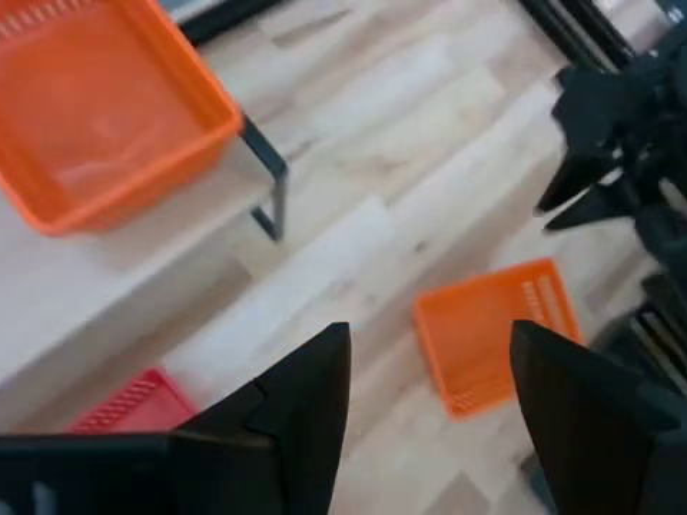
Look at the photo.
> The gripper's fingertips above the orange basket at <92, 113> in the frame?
no
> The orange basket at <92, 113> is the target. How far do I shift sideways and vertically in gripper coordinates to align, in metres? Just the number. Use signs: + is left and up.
(0.187, 0.045)
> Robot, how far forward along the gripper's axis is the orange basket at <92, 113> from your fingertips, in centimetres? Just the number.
19.1
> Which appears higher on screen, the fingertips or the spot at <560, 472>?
the fingertips
